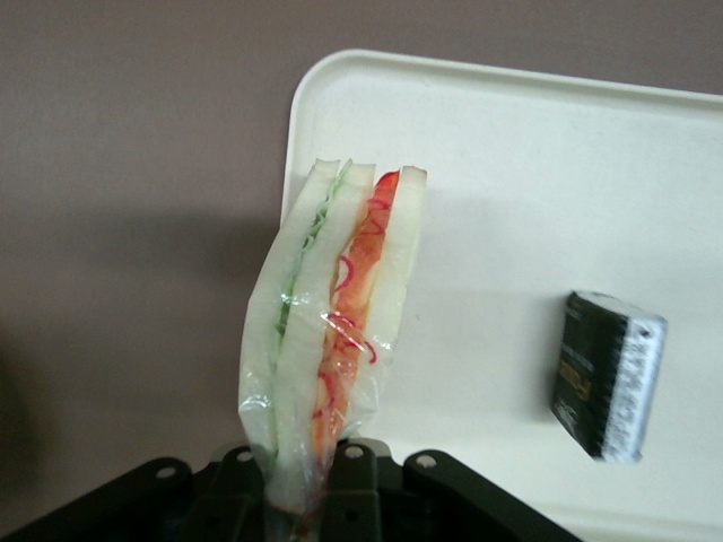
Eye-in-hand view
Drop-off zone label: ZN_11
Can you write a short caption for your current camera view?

A black gripper holds a wrapped sandwich by a white tray with a small black and white pack on it.

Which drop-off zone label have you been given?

Zone label ZN_11

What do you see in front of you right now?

I see a sandwich in clear wrapping at my black gripper, and a white tray with a small dark pack lying on it, all on a brownish-grey surface.

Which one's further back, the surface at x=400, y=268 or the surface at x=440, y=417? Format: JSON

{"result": "surface at x=440, y=417"}

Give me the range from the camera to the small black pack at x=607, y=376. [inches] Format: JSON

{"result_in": 8.2}

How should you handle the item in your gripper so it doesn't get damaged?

Hold it with a light, steady grip, since the soft bread and filling could easily be squashed.

